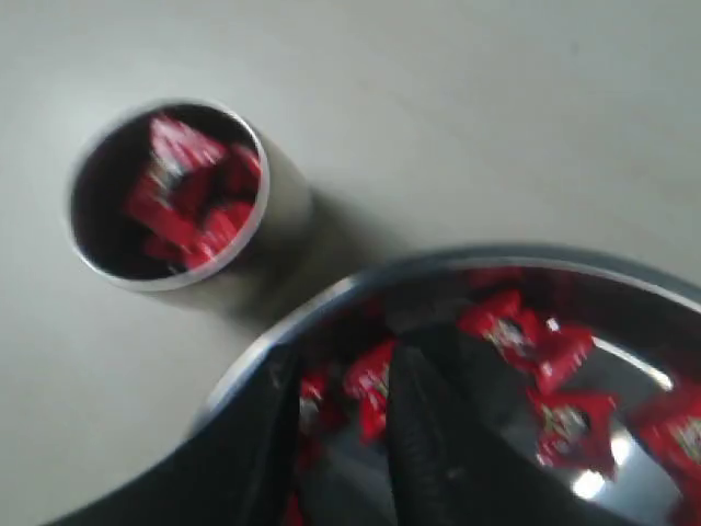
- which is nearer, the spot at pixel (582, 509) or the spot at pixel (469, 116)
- the spot at pixel (582, 509)
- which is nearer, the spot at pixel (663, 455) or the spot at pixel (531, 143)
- the spot at pixel (663, 455)
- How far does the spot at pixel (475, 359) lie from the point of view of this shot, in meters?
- about 0.202 m
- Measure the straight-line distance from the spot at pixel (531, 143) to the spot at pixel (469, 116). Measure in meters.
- about 0.028 m
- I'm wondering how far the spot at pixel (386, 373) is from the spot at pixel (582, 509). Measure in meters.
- about 0.137 m
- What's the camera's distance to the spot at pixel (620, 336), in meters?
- about 0.198 m
